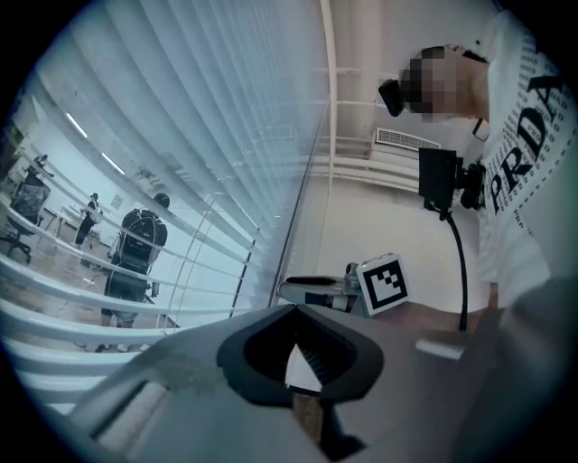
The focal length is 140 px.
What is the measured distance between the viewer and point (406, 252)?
1.619 metres

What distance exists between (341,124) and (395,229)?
1903mm

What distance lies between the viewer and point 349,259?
172.1cm

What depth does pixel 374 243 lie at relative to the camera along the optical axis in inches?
69.44

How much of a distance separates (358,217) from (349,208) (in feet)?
0.700

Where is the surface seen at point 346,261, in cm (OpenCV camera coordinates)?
(72.9, 39.3, 171.3)

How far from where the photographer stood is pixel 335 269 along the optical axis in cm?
168.5

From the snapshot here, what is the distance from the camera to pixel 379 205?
6.682 ft

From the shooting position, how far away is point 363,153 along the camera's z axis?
200.0 cm

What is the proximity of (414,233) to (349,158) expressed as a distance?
5.105 ft

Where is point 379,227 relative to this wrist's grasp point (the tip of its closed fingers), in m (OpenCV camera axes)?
(1.337, -0.126, 1.754)

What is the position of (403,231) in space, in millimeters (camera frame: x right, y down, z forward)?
(1731, -4, 1764)

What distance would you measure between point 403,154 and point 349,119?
0.999 m

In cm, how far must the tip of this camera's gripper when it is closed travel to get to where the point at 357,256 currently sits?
185.8

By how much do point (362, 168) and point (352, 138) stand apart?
1.883 feet

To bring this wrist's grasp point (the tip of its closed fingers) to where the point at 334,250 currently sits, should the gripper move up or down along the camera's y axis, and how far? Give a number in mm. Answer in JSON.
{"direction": "down", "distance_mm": 203}

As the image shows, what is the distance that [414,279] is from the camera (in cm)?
144.1

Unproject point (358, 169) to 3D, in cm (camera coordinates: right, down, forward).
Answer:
(102.6, -95.1, 183.9)

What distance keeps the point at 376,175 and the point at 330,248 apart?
1.306 meters

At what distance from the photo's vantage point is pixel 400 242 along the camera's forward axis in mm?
1700

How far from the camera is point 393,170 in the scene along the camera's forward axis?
161.1cm
